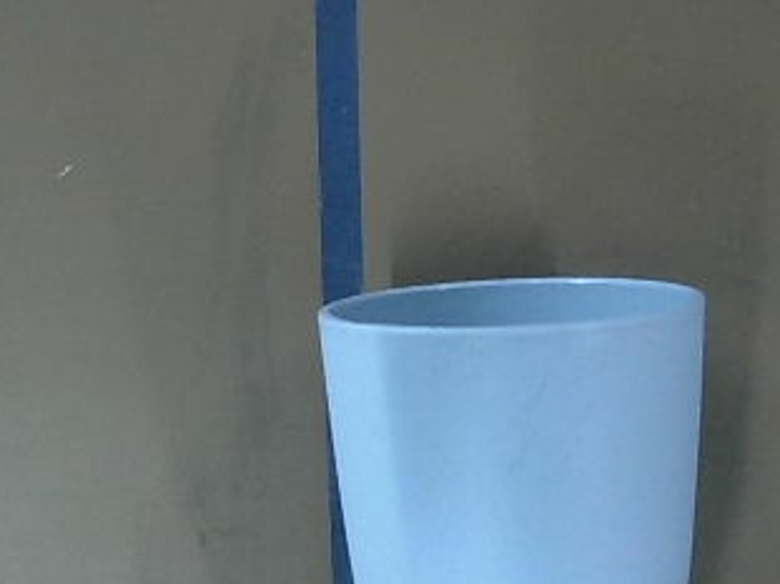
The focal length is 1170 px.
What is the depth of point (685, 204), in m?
0.28
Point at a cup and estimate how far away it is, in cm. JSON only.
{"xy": [510, 417], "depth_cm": 20.8}
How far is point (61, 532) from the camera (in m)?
0.28
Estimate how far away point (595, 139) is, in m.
0.27
